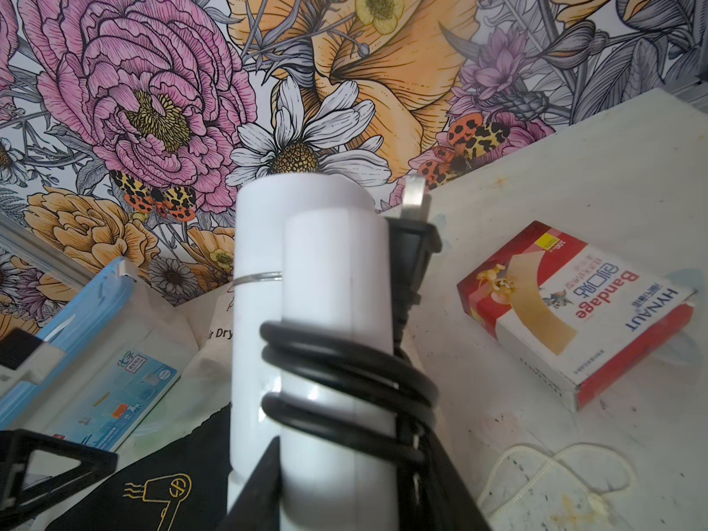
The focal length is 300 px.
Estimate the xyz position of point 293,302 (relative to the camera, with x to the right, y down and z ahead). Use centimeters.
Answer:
(-1.5, 0.9, 7.5)

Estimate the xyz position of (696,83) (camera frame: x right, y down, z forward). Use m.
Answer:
(0.438, -0.217, 0.400)

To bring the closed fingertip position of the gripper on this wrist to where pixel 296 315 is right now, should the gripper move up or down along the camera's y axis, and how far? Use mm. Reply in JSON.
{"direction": "up", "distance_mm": 43}

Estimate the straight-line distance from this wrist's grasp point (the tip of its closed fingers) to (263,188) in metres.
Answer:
0.09

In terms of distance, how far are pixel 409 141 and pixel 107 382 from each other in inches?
23.92

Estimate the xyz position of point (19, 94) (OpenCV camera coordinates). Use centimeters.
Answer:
(-52.8, -25.1, 46.9)

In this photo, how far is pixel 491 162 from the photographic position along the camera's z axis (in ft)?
1.57

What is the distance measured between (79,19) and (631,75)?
2.451ft

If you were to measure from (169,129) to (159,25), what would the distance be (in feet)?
0.44

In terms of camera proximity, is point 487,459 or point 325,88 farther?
point 325,88

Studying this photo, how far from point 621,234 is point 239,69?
515 millimetres

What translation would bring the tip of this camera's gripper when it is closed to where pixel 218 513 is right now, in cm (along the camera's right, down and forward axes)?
(-14.6, 19.7, 21.7)

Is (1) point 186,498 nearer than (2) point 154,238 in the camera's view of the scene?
Yes

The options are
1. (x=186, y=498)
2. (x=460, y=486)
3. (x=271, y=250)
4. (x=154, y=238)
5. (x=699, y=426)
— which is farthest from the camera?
(x=154, y=238)

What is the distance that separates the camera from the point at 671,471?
19.2cm

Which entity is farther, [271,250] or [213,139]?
[213,139]

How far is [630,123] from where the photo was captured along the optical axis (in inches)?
15.36

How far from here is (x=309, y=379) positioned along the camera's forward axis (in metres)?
0.07

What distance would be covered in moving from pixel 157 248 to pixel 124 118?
10.80 inches

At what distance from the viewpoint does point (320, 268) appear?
7.4cm

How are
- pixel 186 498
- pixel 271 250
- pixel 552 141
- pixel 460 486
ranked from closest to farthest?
1. pixel 460 486
2. pixel 271 250
3. pixel 186 498
4. pixel 552 141

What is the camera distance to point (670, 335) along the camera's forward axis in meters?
0.23

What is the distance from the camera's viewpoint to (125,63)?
0.44m

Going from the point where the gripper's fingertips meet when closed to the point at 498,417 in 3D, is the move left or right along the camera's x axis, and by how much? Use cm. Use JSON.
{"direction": "right", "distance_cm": 12.8}

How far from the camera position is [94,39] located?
421 millimetres

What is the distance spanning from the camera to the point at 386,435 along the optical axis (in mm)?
70

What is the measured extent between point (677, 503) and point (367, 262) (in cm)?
26.5
